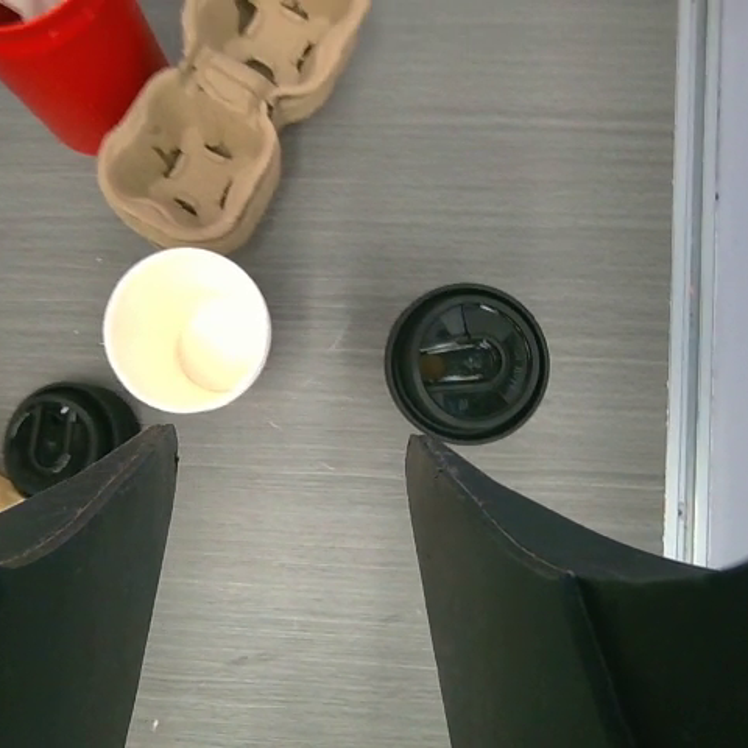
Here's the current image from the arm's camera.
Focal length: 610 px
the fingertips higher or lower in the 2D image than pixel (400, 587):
higher
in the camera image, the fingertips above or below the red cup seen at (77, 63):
below
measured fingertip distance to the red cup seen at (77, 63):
31.7 centimeters
